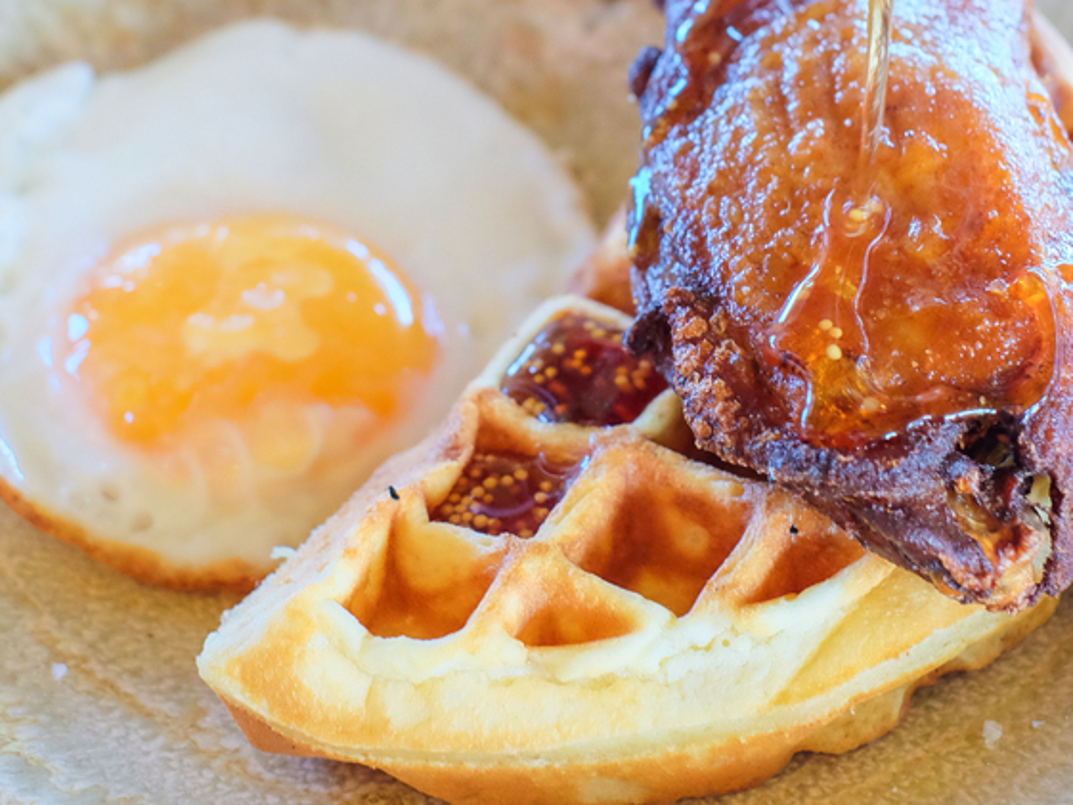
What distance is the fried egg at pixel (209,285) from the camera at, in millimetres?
268 millimetres

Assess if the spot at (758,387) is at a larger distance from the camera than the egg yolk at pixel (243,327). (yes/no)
no

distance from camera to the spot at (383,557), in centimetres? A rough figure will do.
22 centimetres

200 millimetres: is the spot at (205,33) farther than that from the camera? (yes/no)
yes

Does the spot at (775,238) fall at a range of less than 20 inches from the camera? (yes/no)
yes

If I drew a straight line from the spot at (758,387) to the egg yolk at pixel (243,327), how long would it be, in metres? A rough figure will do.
0.08 metres

